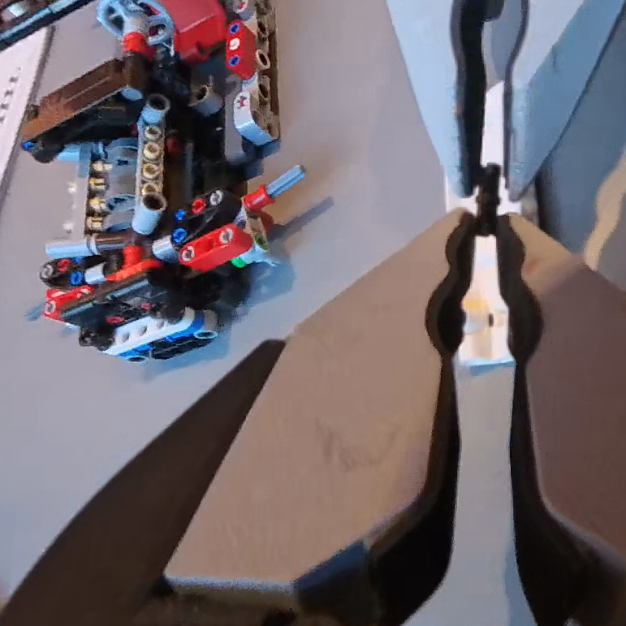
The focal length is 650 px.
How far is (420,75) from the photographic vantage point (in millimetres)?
136

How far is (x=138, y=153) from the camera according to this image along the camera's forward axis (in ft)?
0.817

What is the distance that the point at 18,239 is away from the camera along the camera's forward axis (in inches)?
13.76

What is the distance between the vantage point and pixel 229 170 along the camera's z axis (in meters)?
0.261

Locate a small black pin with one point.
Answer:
[487,196]

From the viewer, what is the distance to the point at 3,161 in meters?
0.372

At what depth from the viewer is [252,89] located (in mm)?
260
